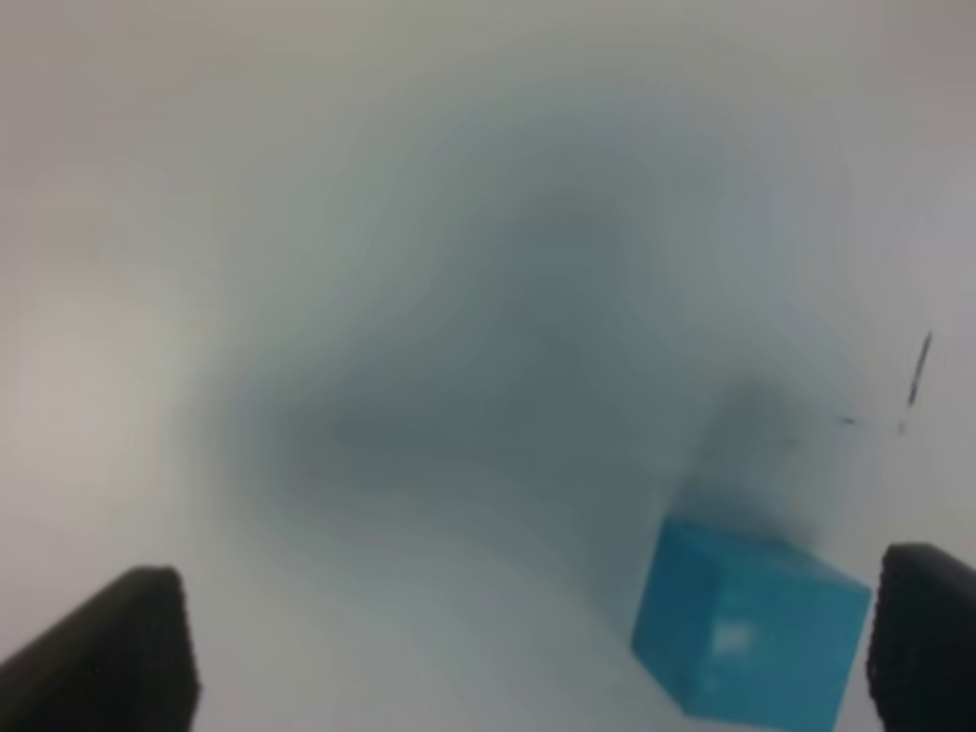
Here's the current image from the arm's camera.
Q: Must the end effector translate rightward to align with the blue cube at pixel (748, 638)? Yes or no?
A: Yes.
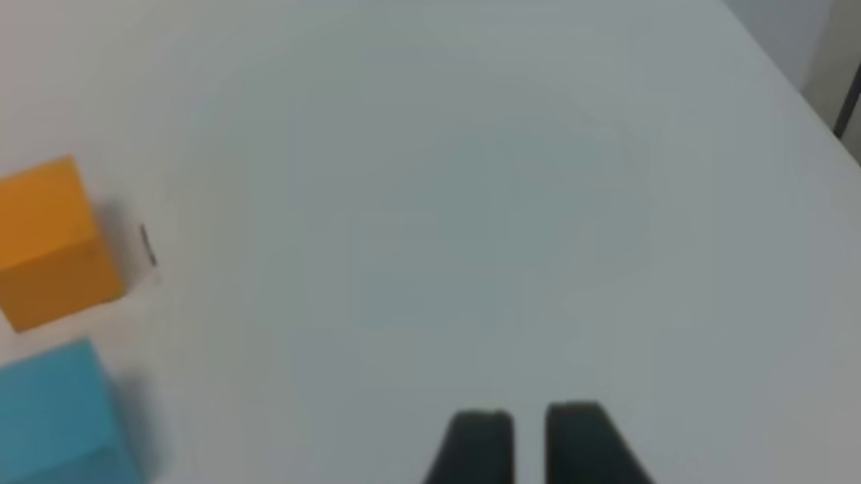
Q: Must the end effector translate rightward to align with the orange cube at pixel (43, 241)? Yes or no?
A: No.
